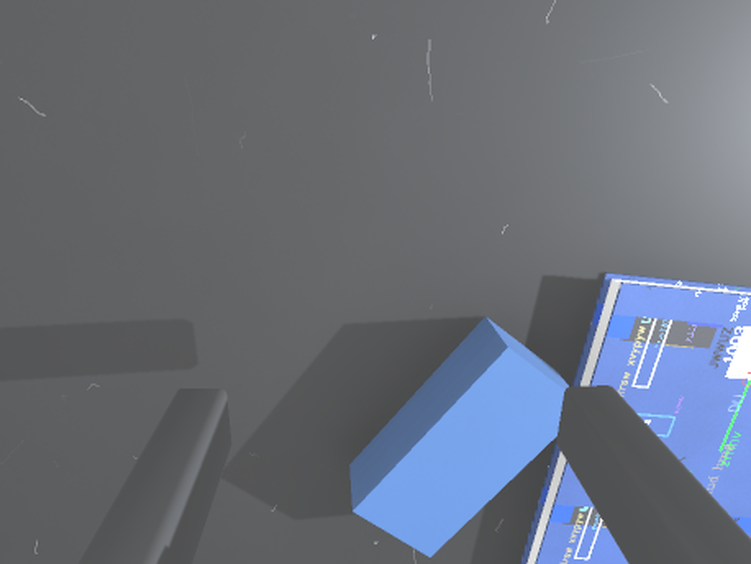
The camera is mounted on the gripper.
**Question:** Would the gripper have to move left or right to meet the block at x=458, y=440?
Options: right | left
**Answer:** right

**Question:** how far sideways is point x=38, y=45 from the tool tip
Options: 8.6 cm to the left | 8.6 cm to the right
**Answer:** 8.6 cm to the left

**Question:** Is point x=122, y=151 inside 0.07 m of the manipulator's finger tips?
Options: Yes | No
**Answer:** No

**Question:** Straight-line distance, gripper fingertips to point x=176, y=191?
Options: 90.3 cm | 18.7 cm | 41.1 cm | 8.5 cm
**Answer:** 8.5 cm

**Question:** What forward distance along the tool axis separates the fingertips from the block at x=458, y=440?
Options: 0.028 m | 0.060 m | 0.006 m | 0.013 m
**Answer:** 0.028 m

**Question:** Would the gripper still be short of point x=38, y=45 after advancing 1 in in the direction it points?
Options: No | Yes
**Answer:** Yes

